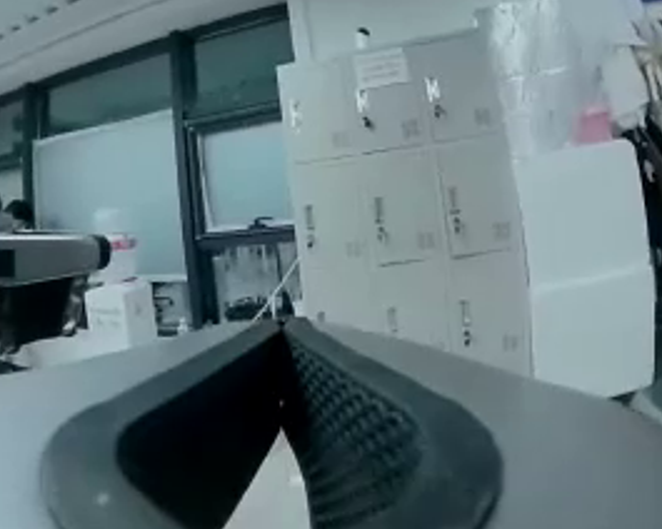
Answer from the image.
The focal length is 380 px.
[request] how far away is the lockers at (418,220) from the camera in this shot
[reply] about 1.46 metres
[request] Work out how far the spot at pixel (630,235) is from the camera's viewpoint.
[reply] about 1.28 metres
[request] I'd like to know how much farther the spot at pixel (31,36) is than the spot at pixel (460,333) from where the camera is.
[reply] about 0.46 metres
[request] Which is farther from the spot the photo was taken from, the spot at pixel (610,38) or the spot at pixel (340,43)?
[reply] the spot at pixel (340,43)
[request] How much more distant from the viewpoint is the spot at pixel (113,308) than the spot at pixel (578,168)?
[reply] about 0.71 metres
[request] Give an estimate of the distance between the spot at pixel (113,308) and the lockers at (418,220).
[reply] about 1.67 metres
